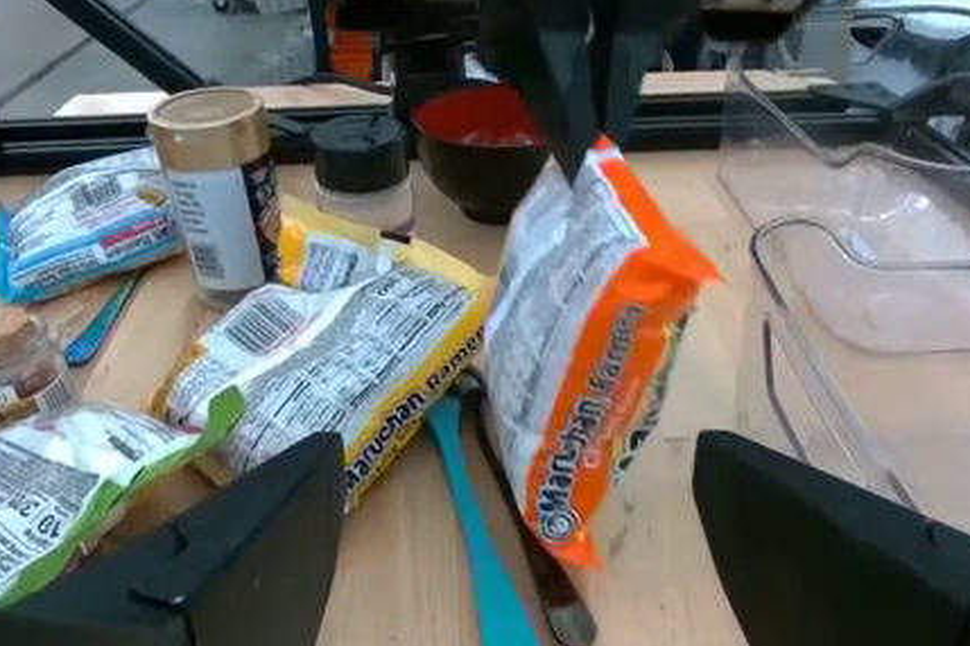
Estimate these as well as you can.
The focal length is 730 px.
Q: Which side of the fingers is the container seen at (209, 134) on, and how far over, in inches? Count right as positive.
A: -5.0
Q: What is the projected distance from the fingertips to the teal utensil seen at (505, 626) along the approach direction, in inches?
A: 4.1
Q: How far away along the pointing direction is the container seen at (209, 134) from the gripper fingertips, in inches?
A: 10.7
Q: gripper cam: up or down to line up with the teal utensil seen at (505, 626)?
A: down
